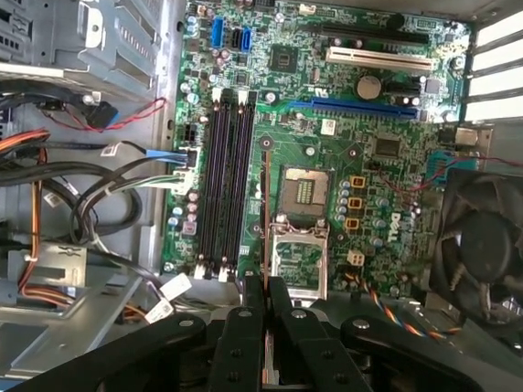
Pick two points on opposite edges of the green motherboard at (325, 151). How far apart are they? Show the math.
Physical span ≈ 22.3 cm
Opposite edges: (176, 132), (428, 165)
Span in pixels = √((428 − 176)² + (165 − 132)²) = 254 px
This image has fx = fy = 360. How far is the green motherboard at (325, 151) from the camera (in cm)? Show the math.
Depth = focal length × physical span ÷ span in pixels = 360 × 22.3 ÷ 254 = 31.6 cm
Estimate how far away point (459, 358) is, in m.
0.087
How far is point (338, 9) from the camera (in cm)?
29.9
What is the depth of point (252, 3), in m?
0.293
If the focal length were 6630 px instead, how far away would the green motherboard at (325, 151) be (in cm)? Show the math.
Depth = focal length × physical span ÷ span in pixels = 6630 × 22.3 ÷ 254 = 582.1 cm
